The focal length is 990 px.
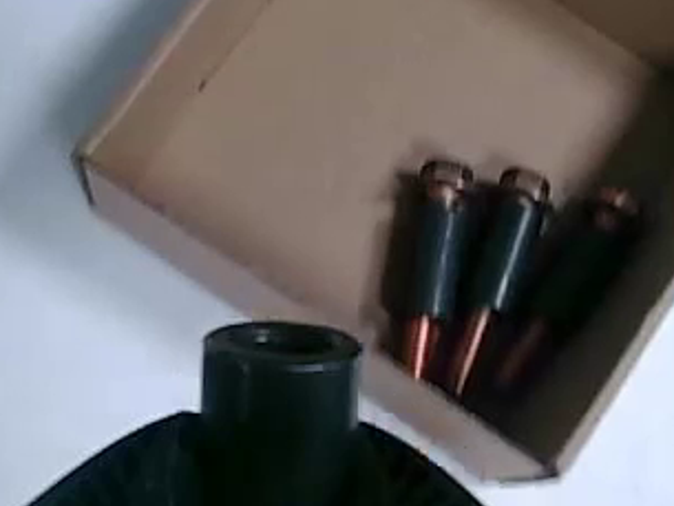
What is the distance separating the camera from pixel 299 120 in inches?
12.62

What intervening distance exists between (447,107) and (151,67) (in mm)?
107

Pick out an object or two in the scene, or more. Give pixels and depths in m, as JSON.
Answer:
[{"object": "black sleeve", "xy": [279, 374], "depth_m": 0.116}, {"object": "cardboard box", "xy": [334, 45], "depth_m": 0.330}]

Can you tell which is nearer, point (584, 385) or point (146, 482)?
point (146, 482)

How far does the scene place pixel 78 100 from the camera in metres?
0.316

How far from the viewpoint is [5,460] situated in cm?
28.3

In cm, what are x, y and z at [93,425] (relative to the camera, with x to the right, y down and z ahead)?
(-7.2, 5.1, 28.9)

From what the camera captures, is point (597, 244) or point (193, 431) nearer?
point (193, 431)

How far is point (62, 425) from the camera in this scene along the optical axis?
0.945 ft

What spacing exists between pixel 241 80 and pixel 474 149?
0.078 m

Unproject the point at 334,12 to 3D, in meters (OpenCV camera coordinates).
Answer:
(-0.001, -0.079, 0.333)

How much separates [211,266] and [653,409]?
14.6cm

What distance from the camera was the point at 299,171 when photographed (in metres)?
0.315

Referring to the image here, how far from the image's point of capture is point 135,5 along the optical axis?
12.91 inches

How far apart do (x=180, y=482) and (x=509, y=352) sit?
0.628 feet

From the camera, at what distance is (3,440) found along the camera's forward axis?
0.285 m

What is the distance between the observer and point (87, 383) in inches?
11.51
